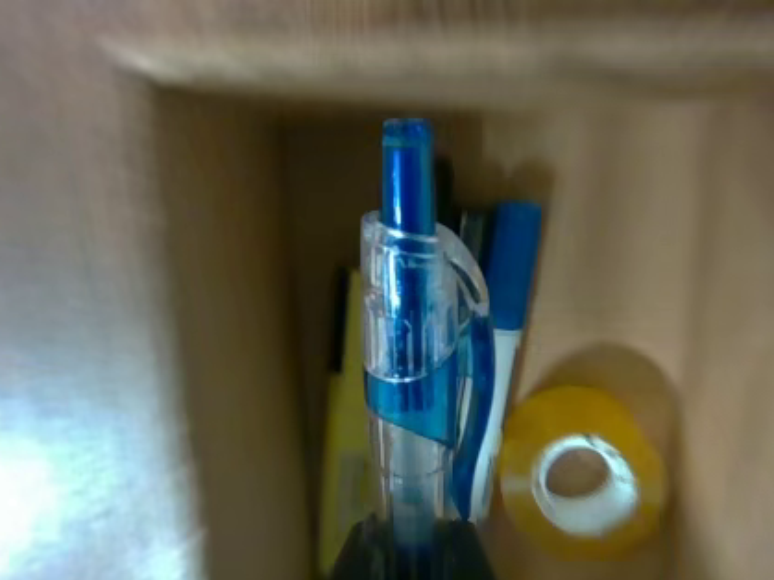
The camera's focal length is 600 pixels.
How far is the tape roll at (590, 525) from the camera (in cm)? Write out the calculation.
True size: about 5.4 cm
Edges: (499, 472), (664, 472)
Size in the image = 664 - 499 = 165 px
Depth = focal length * true size / size in the image = 600 * 5.4 / 165 = 19.6 cm
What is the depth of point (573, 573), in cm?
21.9
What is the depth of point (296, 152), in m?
0.175
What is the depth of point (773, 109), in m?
0.174
